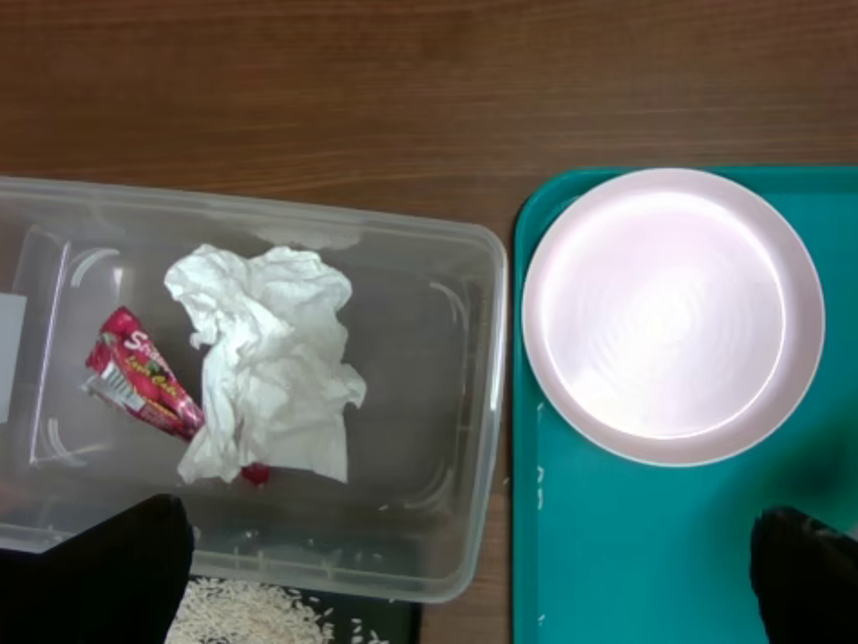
Q1. how much do we shift the wrist sideways to center the fingers on the plate at [676, 315]
A1. 132 millimetres right

Q2. How far sideways, vertically and forward or back is the teal tray at [630, 529] from the tool tip?
A2. 100 millimetres right / 212 millimetres down / 206 millimetres forward

Q3. Would the hand remain short of the plate at [676, 315] following a 200 millimetres forward move along its axis?
A3. yes

Q4. How far left or right should I steer the arm to line up with the tissue at [261, 301]?
A4. 126 millimetres left

